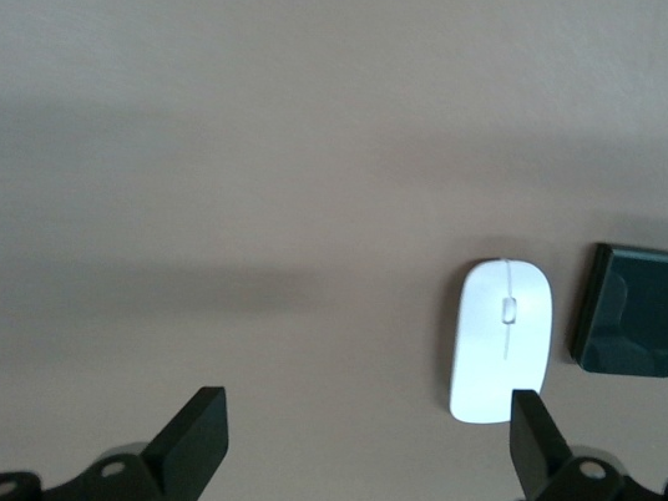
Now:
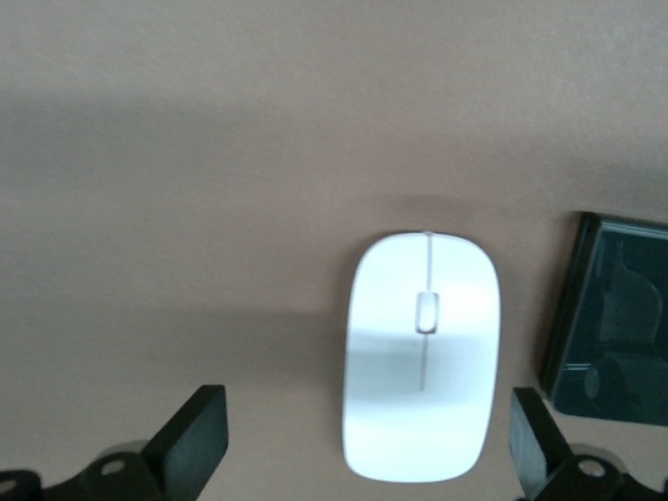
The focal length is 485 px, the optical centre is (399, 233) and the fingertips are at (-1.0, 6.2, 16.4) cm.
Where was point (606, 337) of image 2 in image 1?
[614, 323]
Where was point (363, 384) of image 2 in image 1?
[467, 357]
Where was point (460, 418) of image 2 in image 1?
[527, 375]
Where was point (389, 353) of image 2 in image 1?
[485, 337]
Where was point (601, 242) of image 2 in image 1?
[612, 263]
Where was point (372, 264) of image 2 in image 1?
[472, 283]
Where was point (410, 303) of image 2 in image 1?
[498, 305]
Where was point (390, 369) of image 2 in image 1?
[485, 347]
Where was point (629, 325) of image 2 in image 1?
[627, 316]
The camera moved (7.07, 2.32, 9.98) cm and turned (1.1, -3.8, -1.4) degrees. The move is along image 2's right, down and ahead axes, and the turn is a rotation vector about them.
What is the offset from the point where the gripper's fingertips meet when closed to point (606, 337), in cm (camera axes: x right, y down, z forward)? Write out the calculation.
Same point in image 1: (614, 323)
Lens distortion: small
With the camera's turn undone = (614, 323) rotated by (-1.1, 3.8, 1.4) degrees = (652, 342)
Parallax in x = 652 - 606 = 46 px
Pixels from centre = 652 - 399 = 253 px
Depth = (focal length * move right - pixels from centre * move ahead) / parallax = (485 * 7.07 - 253 * 9.98) / 46 = (3428.95 - 2524.94) / 46 = 904.01 / 46 = 19.7 cm
Right of the camera = (x - centre x) * depth / focal length = (606 - 399) * 19.7 / 485 = 8.4 cm
Down from the camera = (y - centre y) * depth / focal length = (337 - 233) * 19.7 / 485 = 4.2 cm
From the fingertips = (right, down, depth) - fingertips = (8.4, 4.2, 19.7) - (-1.0, 6.2, 16.4) = (9.4, -2.0, 3.3) cm
If I closed now, would that point be between the fingertips? no
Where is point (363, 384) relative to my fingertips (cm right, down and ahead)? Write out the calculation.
Same point in image 1: (467, 357)
Lens distortion: small
With the camera's turn undone = (467, 357) rotated by (-1.1, 3.8, 1.4) degrees = (497, 371)
Parallax in x = 497 - 363 = 134 px
Pixels from centre = 497 - 399 = 98 px
Depth = (focal length * move right - pixels from centre * move ahead) / parallax = (485 * 7.07 - 98 * 9.98) / 134 = (3428.95 - 978.04) / 134 = 2450.91 / 134 = 18.3 cm
Right of the camera = (x - centre x) * depth / focal length = (363 - 399) * 18.3 / 485 = -1.4 cm
Down from the camera = (y - centre y) * depth / focal length = (384 - 233) * 18.3 / 485 = 5.7 cm
From the fingertips = (right, down, depth) - fingertips = (-1.4, 5.7, 18.3) - (-1.0, 6.2, 16.4) = (-0.4, -0.5, 1.9) cm
If I closed now, would that point be between the fingertips? no
